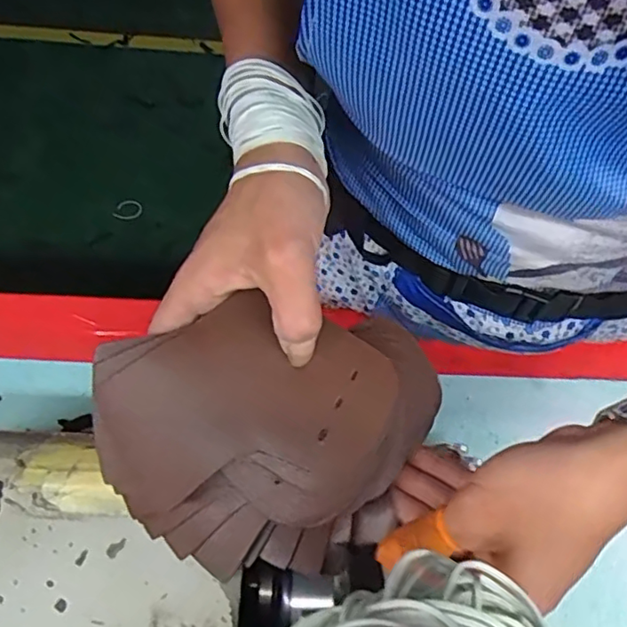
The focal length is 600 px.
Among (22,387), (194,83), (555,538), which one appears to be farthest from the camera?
(194,83)

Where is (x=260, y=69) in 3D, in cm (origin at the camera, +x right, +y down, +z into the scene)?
(-2.7, -12.4, 30.4)

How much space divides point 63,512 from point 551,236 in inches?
11.81

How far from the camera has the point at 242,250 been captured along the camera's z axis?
27.2cm

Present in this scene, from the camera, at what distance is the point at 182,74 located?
1743 millimetres

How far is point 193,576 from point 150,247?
115.1 cm

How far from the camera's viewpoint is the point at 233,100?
30.6cm

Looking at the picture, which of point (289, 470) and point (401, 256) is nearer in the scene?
point (289, 470)

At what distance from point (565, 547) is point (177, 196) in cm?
134.4

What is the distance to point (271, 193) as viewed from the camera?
27.3cm

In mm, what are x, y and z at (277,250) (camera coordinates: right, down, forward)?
(-16, -28, 261)

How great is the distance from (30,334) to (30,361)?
23 mm

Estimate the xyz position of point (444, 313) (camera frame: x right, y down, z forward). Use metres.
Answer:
(0.091, 0.000, 0.416)

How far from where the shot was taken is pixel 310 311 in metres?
0.262

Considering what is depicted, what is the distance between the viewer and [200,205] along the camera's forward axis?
1.476 m

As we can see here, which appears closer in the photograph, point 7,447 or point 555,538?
point 555,538

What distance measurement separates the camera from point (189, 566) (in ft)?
0.984

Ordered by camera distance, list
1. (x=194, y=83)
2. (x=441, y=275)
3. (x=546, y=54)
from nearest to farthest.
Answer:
(x=546, y=54) < (x=441, y=275) < (x=194, y=83)

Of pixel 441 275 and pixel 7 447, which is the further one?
pixel 441 275

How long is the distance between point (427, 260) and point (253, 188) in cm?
15.0

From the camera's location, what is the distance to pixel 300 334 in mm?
263

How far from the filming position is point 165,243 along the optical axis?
140.2 cm

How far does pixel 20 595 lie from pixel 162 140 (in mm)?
1561
